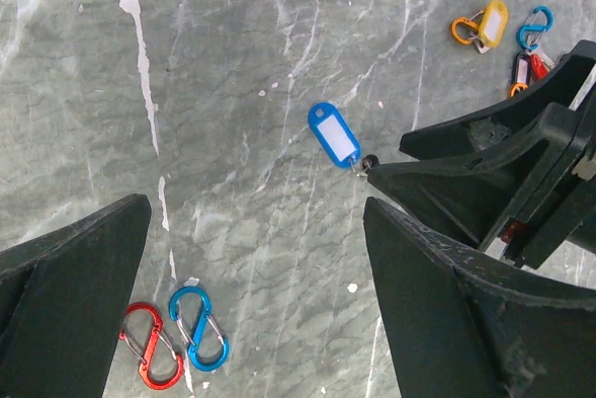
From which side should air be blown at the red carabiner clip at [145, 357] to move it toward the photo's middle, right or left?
Left
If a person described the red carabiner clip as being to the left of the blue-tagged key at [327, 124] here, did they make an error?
No
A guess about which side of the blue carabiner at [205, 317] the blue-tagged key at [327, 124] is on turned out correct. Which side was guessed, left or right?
Right
